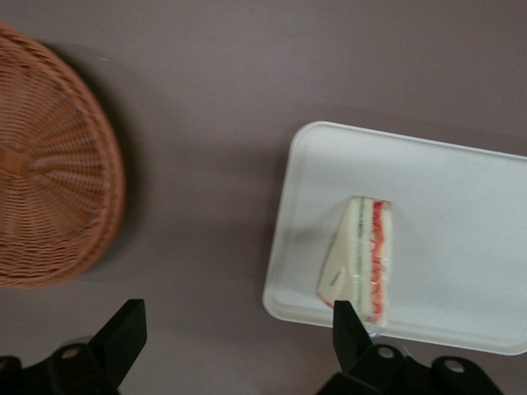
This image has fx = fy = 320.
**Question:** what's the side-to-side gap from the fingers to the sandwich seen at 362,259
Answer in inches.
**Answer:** Best guess: 4.6 in to the right.

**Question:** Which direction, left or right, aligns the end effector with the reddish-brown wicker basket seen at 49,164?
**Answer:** left

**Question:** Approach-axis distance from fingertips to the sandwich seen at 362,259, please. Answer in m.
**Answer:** Around 0.176 m to go.

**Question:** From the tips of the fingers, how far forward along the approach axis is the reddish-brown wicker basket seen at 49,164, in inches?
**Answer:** Around 8.9 in to go.

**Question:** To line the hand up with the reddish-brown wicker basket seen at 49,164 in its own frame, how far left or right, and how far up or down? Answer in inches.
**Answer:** The gripper should go 9.5 in to the left and 2.3 in up.

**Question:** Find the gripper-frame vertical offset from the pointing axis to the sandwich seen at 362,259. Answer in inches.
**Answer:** The up/down move of the end effector in its own frame that lines it up with the sandwich seen at 362,259 is 1.6 in down.

